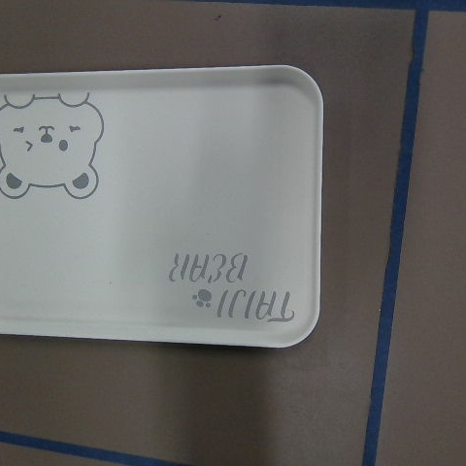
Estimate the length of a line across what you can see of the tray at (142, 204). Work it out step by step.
Real size ≈ 22.3 cm
Edge pixels: (140, 71), (140, 339)
Apparent size = 339 - 71 = 268 px
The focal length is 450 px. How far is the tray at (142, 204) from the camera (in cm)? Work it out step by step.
Depth = focal length × real size / apparent size = 450 × 22.3 / 268 = 37.4 cm
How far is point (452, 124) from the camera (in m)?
0.346
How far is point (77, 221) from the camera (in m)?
0.386
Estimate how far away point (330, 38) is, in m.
0.356
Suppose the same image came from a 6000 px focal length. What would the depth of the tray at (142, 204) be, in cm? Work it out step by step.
Depth = focal length × real size / apparent size = 6000 × 22.3 / 268 = 499.3 cm
